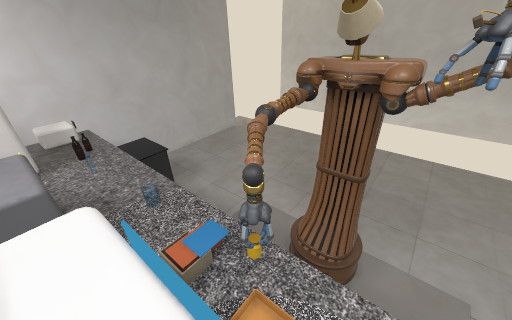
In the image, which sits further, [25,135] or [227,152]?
[227,152]

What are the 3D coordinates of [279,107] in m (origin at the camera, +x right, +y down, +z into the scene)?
(0.119, -0.265, 1.103)

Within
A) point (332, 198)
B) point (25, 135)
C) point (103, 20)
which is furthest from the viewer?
point (103, 20)

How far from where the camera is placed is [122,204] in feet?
4.585

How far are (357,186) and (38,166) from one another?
8.530 ft

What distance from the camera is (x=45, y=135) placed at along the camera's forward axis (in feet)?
6.839

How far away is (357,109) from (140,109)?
3.247 metres

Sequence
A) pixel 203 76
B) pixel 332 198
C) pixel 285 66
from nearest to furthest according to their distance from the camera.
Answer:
pixel 332 198 < pixel 203 76 < pixel 285 66

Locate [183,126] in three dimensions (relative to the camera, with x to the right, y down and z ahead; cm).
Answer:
(-136.8, -63.2, 412.1)

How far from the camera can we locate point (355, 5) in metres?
0.972

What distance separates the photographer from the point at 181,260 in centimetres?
92.8

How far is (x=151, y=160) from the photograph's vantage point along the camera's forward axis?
2.636 meters

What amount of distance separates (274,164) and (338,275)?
205.2 cm

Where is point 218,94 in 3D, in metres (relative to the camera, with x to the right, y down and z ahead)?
(-0.782, -1.366, 4.554)

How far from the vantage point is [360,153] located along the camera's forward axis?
1.430 metres

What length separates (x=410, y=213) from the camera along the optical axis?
2499 mm

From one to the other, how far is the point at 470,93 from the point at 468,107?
25.5cm

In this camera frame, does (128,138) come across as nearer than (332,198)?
No

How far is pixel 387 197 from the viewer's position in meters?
2.754

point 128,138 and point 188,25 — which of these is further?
point 188,25

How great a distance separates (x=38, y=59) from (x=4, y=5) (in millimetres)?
492

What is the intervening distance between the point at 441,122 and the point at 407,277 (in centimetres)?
395.1

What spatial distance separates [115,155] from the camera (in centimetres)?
200.5
